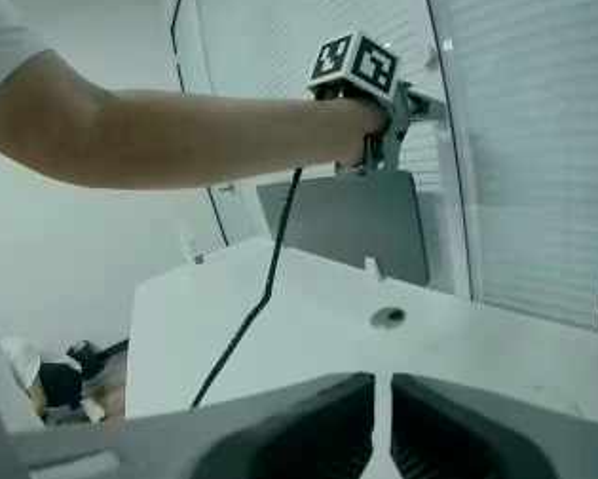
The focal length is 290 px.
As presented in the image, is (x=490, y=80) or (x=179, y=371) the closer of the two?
(x=490, y=80)

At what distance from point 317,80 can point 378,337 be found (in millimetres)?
387

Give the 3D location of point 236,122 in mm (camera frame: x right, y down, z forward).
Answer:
(-60, -104, 255)

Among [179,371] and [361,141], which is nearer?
[361,141]

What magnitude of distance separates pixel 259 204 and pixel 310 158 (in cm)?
100.0

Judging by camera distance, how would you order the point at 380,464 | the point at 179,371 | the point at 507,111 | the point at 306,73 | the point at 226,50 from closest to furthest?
the point at 380,464, the point at 507,111, the point at 179,371, the point at 306,73, the point at 226,50

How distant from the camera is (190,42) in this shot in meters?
1.537

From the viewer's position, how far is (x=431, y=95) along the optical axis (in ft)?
1.201

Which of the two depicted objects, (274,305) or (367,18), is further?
(274,305)

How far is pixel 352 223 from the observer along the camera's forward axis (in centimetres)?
65.0

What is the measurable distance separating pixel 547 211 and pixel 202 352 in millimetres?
655

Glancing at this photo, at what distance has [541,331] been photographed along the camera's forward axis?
0.302 meters

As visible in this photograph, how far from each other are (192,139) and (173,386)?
1.473ft

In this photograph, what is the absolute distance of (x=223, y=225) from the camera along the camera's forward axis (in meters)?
2.294

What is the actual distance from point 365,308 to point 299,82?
56.7 cm

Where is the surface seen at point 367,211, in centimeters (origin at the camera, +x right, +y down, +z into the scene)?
(14.1, -5.8, 58.4)

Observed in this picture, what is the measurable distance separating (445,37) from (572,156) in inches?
9.93

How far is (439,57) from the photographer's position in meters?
0.340

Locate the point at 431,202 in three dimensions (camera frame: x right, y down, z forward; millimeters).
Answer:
(229, -65, 458)

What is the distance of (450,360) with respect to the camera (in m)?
0.340

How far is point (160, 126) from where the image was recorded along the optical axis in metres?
0.235

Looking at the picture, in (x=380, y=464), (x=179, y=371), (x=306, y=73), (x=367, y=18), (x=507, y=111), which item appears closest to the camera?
(x=380, y=464)

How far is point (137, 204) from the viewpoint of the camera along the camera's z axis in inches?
89.01
